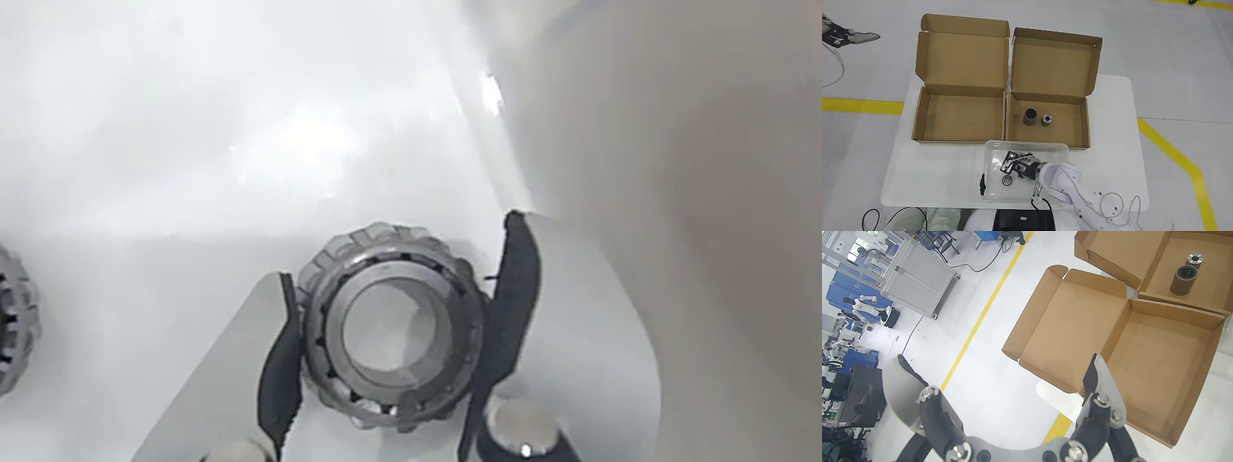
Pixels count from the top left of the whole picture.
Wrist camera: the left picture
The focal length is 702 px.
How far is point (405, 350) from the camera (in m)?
0.14
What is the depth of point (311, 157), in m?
0.14
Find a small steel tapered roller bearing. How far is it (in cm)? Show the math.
Position in the image: (385, 340)
Edges: (380, 223), (406, 430)
Size in pixels = sqrt((406 - 380)**2 + (430 - 223)**2) = 209 px
Real size ~ 3.7 cm
Distance = focal length * real size / size in pixels = 702 * 3.7 / 209 = 12.4 cm
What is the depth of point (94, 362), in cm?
13.4
